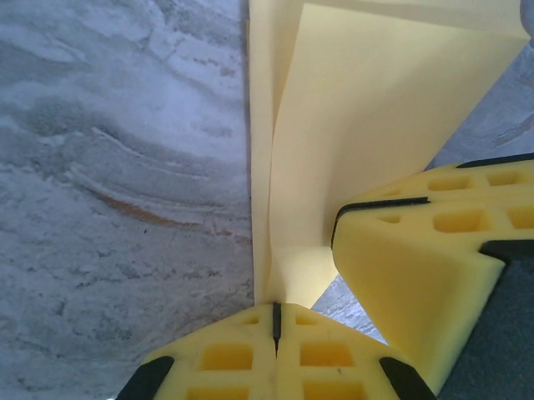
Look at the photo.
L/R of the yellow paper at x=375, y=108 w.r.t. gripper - right
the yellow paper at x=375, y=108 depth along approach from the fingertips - 18 mm
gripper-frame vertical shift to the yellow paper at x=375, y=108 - up by 57 mm
